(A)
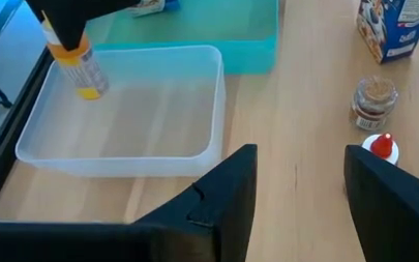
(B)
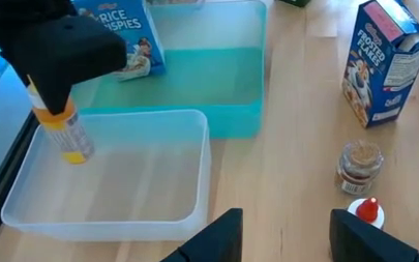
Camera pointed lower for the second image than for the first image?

No

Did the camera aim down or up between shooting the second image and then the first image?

Down

